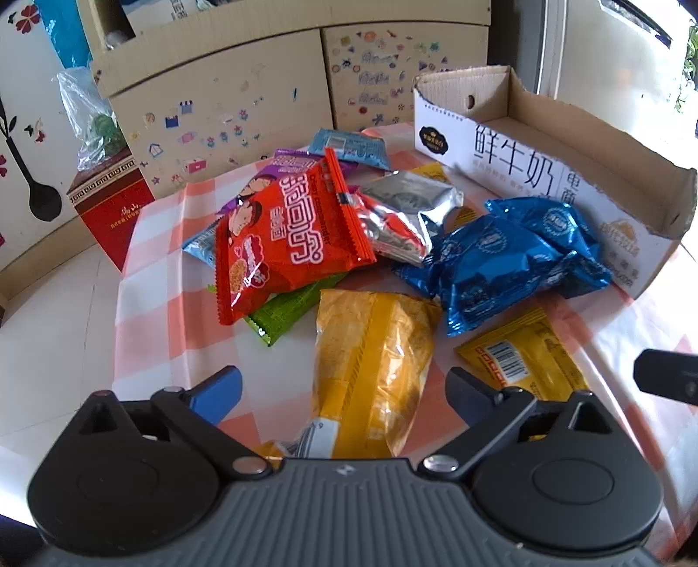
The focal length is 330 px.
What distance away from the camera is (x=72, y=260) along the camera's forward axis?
78.0 centimetres

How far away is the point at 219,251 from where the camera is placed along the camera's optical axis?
0.704 ft

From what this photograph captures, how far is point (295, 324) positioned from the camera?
0.21 meters

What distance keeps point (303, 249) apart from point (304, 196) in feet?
0.12

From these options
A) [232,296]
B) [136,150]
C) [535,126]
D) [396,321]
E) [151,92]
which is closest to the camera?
[396,321]

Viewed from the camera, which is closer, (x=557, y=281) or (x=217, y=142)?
(x=557, y=281)

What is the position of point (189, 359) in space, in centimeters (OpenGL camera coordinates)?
(-10.4, -4.5, -19.7)

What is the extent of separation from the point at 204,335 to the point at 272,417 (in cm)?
8.0

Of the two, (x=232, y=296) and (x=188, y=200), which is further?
(x=188, y=200)

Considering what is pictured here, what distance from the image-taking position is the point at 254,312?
0.656 ft

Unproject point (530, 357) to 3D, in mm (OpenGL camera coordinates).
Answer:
(105, -37, -159)

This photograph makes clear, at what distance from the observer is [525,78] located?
0.40 metres

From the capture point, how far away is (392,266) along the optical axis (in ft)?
0.74

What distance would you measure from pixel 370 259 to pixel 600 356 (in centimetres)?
16.7

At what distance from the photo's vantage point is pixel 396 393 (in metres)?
0.13

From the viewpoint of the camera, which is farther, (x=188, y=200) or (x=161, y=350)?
(x=188, y=200)

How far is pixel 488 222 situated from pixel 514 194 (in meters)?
0.11

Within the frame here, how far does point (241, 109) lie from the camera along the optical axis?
336 mm

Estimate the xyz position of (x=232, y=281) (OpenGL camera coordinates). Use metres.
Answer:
(-0.069, 0.006, -0.193)

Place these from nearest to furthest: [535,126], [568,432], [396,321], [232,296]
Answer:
[568,432] < [396,321] < [232,296] < [535,126]

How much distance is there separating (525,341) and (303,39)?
0.38 m

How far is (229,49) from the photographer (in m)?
0.27

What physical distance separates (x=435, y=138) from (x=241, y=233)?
220mm
